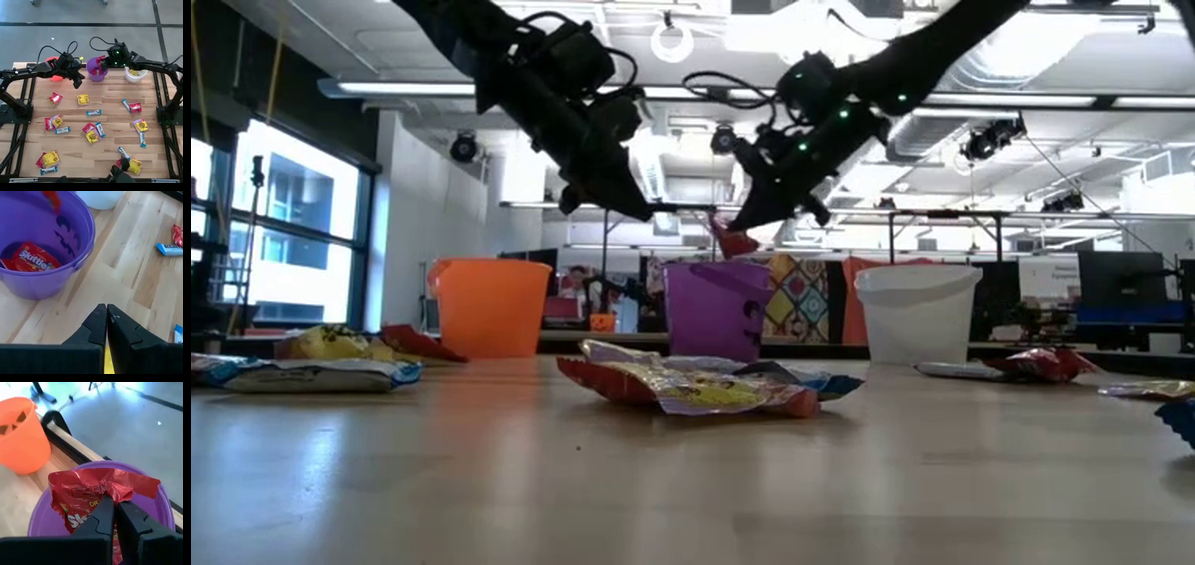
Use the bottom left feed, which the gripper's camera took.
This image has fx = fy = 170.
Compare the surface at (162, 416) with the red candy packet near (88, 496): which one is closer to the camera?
the red candy packet near (88, 496)
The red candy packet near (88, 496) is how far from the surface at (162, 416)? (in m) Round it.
1.74 metres
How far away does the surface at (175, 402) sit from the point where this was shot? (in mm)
1652 millimetres
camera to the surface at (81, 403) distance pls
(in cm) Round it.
207 centimetres
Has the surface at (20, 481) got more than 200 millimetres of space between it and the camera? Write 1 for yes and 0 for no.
1
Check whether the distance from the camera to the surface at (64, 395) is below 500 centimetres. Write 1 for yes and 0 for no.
1
